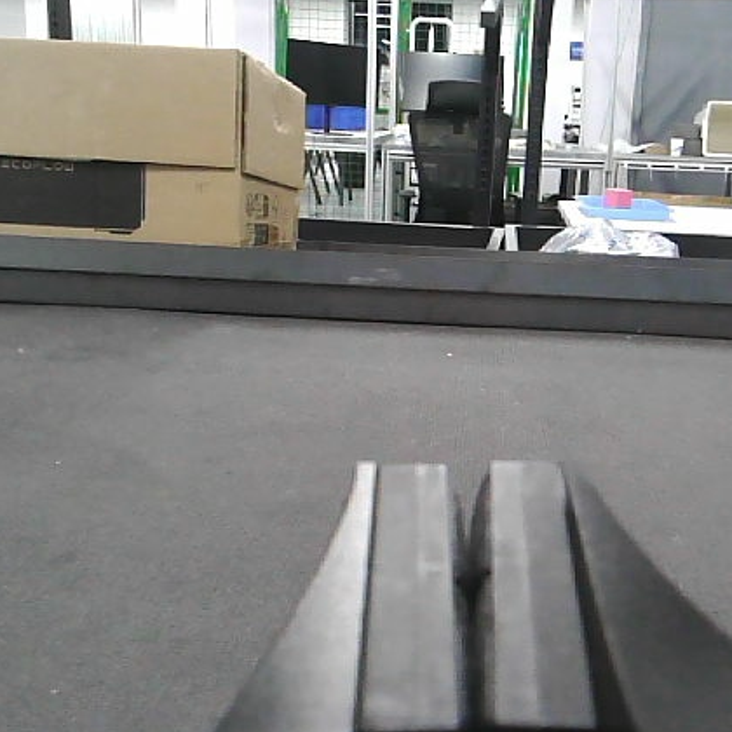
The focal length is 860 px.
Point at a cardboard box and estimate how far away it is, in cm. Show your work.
Position in the image: (42, 138)
Edge pixels: (99, 236), (109, 45)
Span in the image = sqrt((109 - 99)**2 + (236 - 45)**2) = 191 px
Physical span ~ 20.5 cm
Distance from the camera = focal length * physical span / span in the image = 860 * 20.5 / 191 = 92.3 cm
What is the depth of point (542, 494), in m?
0.105
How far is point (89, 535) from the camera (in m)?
0.481
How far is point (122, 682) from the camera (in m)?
0.365
